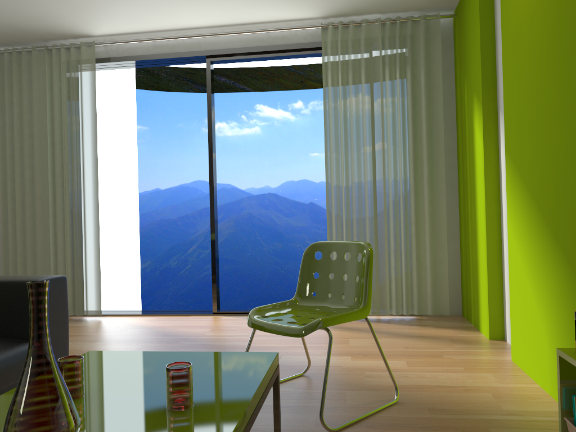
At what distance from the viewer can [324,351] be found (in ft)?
10.8

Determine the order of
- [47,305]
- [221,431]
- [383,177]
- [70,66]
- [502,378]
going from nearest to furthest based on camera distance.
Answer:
[47,305] → [221,431] → [502,378] → [383,177] → [70,66]

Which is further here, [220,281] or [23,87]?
[220,281]

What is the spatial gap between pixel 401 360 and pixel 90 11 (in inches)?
142

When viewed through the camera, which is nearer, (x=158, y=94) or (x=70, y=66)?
(x=70, y=66)

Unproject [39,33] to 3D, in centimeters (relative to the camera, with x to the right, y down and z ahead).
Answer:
(-226, -166, 455)

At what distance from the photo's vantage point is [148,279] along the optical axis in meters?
10.4

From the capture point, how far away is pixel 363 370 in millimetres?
2858

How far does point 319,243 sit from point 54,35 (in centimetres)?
353

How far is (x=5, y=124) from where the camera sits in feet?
15.7

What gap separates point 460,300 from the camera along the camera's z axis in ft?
14.3

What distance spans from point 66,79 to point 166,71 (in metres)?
6.19

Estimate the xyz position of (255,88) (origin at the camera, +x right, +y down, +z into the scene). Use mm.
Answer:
(-717, -2776, 10870)

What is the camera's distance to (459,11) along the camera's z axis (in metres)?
4.12

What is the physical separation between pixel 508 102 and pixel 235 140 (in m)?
8.39

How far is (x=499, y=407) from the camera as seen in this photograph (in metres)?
2.25

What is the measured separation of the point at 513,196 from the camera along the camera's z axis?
2843mm

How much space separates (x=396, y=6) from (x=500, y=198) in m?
1.87

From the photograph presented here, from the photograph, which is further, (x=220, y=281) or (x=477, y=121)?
(x=220, y=281)

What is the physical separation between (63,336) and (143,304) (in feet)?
26.5

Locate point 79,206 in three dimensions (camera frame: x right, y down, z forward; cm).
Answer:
(-197, -9, 470)

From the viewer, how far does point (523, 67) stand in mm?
2616

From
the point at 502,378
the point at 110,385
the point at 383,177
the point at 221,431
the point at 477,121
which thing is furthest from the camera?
the point at 383,177
